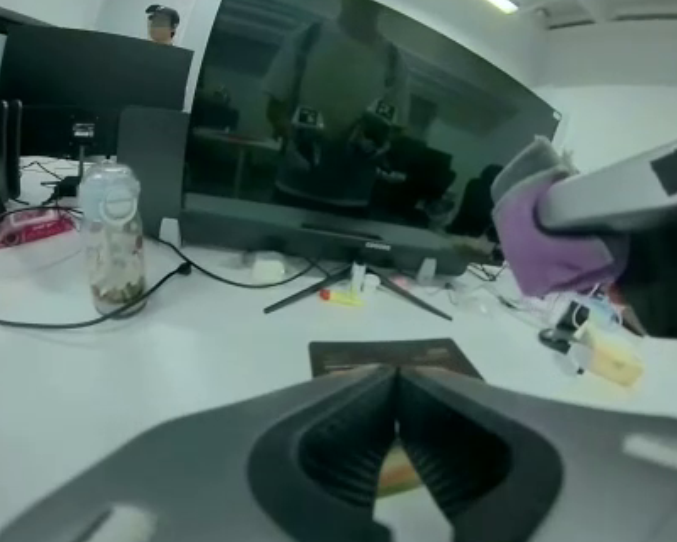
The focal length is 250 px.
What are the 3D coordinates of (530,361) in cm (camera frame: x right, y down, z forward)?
(32.8, 17.1, 36.2)

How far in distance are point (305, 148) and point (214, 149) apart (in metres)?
0.125

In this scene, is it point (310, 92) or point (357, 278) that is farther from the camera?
point (357, 278)

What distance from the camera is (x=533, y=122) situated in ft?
1.131

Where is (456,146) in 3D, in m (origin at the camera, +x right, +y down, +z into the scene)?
(0.186, -0.203, 0.353)

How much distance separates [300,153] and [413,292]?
35.6 cm

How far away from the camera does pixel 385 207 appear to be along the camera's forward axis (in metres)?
0.393

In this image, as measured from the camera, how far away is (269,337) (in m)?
0.342

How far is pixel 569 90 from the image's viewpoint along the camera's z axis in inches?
69.99

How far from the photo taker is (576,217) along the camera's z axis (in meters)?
0.084

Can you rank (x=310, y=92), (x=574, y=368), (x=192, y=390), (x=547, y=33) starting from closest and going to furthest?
(x=192, y=390)
(x=310, y=92)
(x=574, y=368)
(x=547, y=33)

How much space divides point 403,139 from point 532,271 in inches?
11.82

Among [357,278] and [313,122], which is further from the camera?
[357,278]

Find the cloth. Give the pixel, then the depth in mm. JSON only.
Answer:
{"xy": [555, 243], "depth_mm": 99}

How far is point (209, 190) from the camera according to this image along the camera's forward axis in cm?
34.6

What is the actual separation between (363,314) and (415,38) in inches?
17.22

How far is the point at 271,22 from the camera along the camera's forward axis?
24.0 centimetres

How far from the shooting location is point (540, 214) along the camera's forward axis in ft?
0.336
